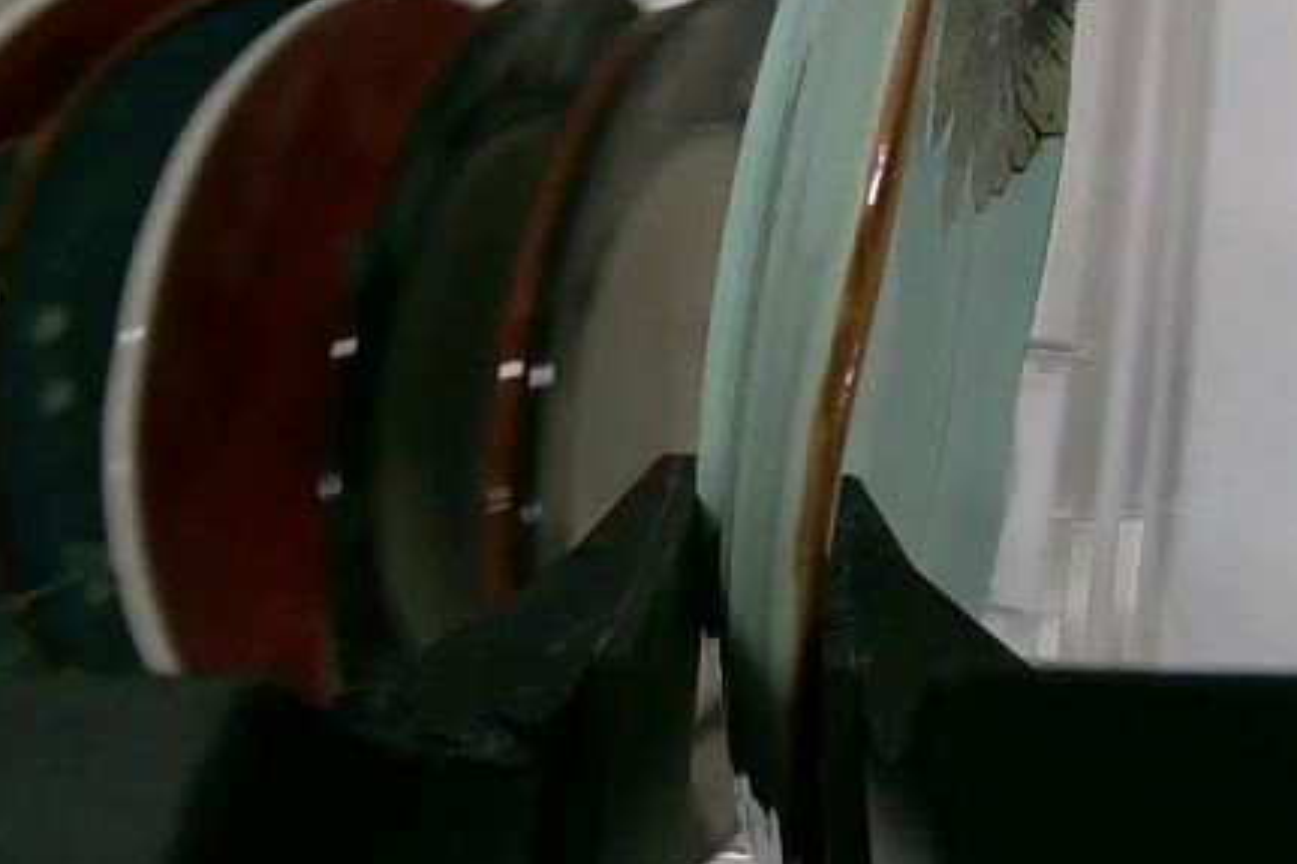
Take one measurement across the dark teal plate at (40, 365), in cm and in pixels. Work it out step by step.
Actual size ≈ 13.6 cm
Edge pixels: (25, 608), (189, 10)
Apparent size = sqrt((189 - 25)^2 + (608 - 10)^2) = 620 px
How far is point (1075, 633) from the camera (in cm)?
41.6
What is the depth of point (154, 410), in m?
0.228
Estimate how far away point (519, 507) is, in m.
0.219
